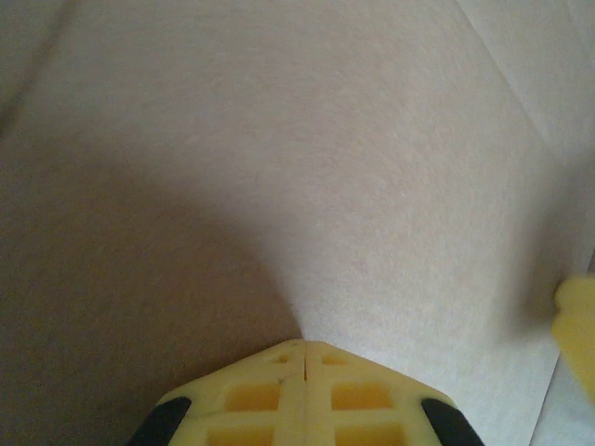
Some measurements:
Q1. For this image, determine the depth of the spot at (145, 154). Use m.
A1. approximately 0.067 metres

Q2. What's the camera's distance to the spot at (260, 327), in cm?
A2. approximately 8.7 centimetres

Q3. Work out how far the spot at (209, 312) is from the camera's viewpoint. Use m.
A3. approximately 0.079 metres

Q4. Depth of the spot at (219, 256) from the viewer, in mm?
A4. approximately 78 millimetres

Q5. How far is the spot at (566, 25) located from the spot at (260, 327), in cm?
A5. approximately 17.5 centimetres

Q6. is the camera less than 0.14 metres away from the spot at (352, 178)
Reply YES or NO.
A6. YES

